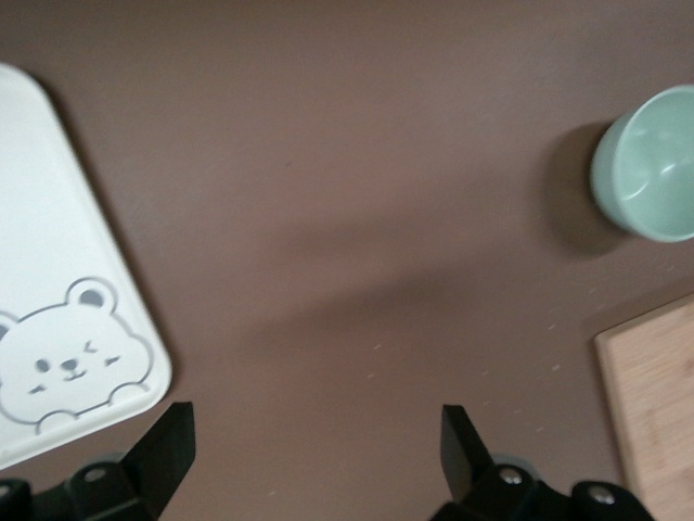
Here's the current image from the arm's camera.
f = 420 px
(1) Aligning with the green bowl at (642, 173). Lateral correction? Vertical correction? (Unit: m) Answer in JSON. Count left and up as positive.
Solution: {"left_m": -0.275, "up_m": 0.115}
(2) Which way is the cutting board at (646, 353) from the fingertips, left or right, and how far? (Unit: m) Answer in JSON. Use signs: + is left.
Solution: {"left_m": -0.298}
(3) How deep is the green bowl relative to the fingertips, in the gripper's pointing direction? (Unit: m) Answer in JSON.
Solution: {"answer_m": 0.220}
